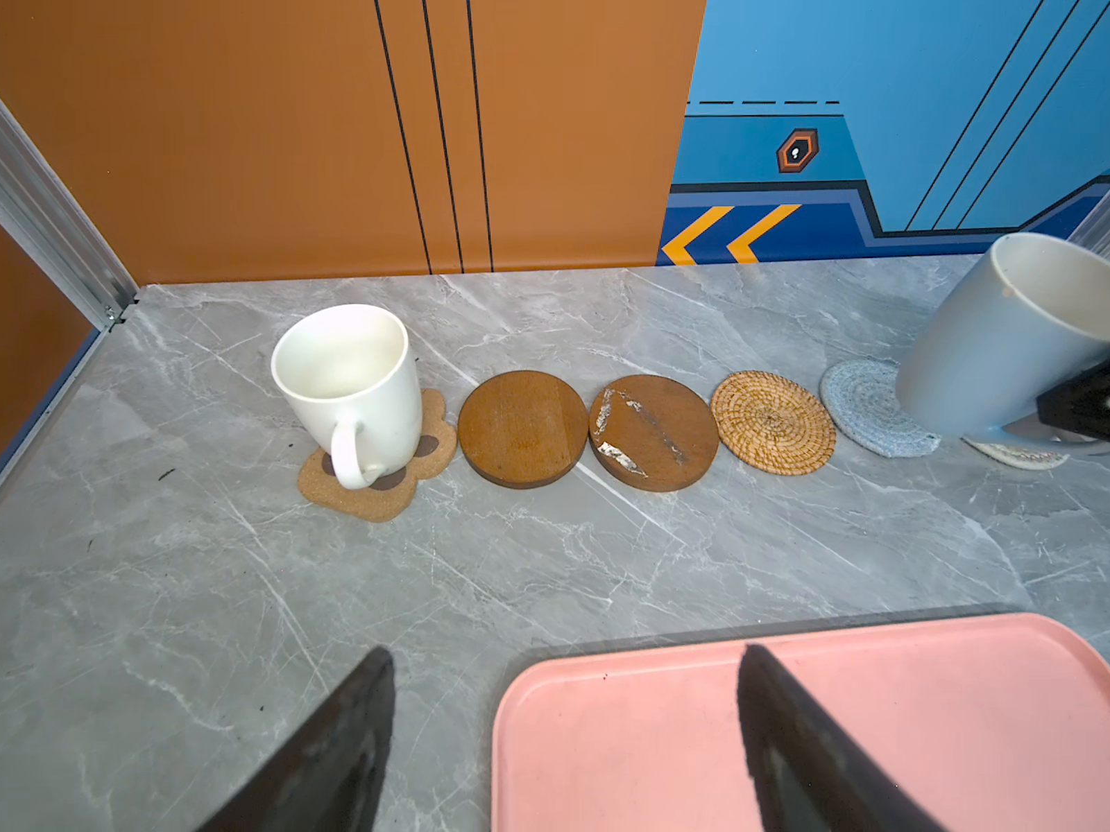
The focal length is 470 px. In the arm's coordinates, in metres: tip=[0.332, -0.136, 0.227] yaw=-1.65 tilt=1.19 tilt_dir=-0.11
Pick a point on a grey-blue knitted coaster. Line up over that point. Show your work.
Grey-blue knitted coaster: pixel (859, 400)
Spot straight below the gripper: (538, 786)
Gap right in the image ≈ 0.286 m
Gap up in the image ≈ 0.259 m
Image right, in the arm's axes = (cos(yaw), sin(yaw)) = (cos(-1.65), sin(-1.65)) = (-0.079, -0.997)
Image up, in the arm's axes = (-sin(yaw), cos(yaw)) = (0.997, -0.079)
Move = gap right * image right + gap up * image up = 0.286 * (-0.079, -0.997) + 0.259 * (0.997, -0.079) = (0.236, -0.306) m
New position = tip + move = (0.332, -0.136) + (0.236, -0.306) = (0.568, -0.442) m
Length of the move = sqrt(0.236^2 + (-0.306)^2) = 0.386 m
Already lined up (within 0.02 m)? 0.386 >= 0.02, so no
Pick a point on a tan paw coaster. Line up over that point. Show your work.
Tan paw coaster: pixel (379, 500)
Spot straight below the gripper: (538, 786)
Gap right in the image ≈ -0.123 m
Gap up in the image ≈ 0.160 m
Image right, in the arm's axes = (cos(yaw), sin(yaw)) = (cos(-1.65), sin(-1.65)) = (-0.079, -0.997)
Image up, in the arm's axes = (-sin(yaw), cos(yaw)) = (0.997, -0.079)
Move = gap right * image right + gap up * image up = -0.123 * (-0.079, -0.997) + 0.160 * (0.997, -0.079) = (0.169, 0.110) m
New position = tip + move = (0.332, -0.136) + (0.169, 0.110) = (0.501, -0.026) m
Length of the move = sqrt(0.169^2 + 0.110^2) = 0.202 m
Already lined up (within 0.02 m)? 0.202 >= 0.02, so no
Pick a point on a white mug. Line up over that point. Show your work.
White mug: pixel (342, 362)
Spot straight below the gripper: (538, 786)
Gap right in the image ≈ -0.147 m
Gap up in the image ≈ 0.222 m
Image right, in the arm's axes = (cos(yaw), sin(yaw)) = (cos(-1.65), sin(-1.65)) = (-0.079, -0.997)
Image up, in the arm's axes = (-sin(yaw), cos(yaw)) = (0.997, -0.079)
Move = gap right * image right + gap up * image up = -0.147 * (-0.079, -0.997) + 0.222 * (0.997, -0.079) = (0.233, 0.129) m
New position = tip + move = (0.332, -0.136) + (0.233, 0.129) = (0.565, -0.007) m
Length of the move = sqrt(0.233^2 + 0.129^2) = 0.266 m
Already lined up (within 0.02 m)? 0.266 >= 0.02, so no
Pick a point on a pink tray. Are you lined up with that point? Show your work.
Pink tray: pixel (989, 708)
Spot straight below the gripper: (538, 786)
Gap right in the image ≈ 0.272 m
Gap up in the image ≈ 0.032 m
Image right, in the arm's axes = (cos(yaw), sin(yaw)) = (cos(-1.65), sin(-1.65)) = (-0.079, -0.997)
Image up, in the arm's axes = (-sin(yaw), cos(yaw)) = (0.997, -0.079)
Move = gap right * image right + gap up * image up = 0.272 * (-0.079, -0.997) + 0.032 * (0.997, -0.079) = (0.010, -0.274) m
New position = tip + move = (0.332, -0.136) + (0.010, -0.274) = (0.342, -0.410) m
Length of the move = sqrt(0.010^2 + (-0.274)^2) = 0.274 m
Lined up (within 0.02 m)? 0.274 >= 0.02, so no
